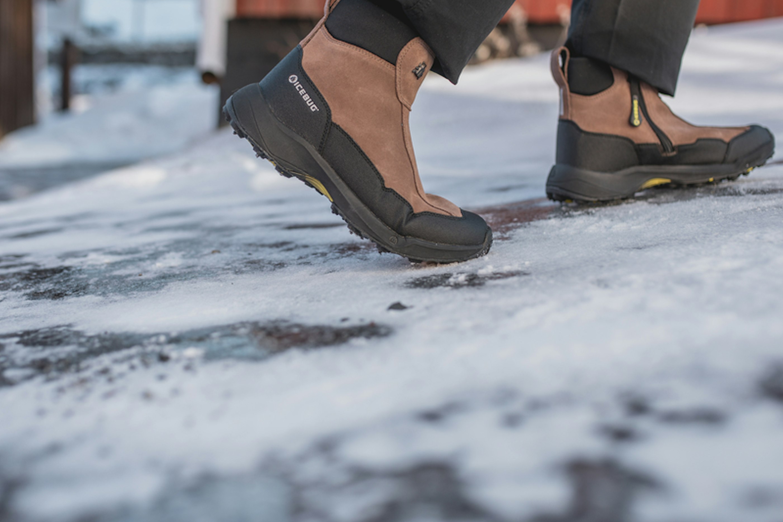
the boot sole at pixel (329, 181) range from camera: 79.7cm.
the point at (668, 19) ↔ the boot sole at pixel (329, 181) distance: 49.2cm.
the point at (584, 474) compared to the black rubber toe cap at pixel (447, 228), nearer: The point at (584, 474).
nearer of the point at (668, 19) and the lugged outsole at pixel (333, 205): The lugged outsole at pixel (333, 205).
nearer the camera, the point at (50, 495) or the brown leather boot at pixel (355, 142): The point at (50, 495).
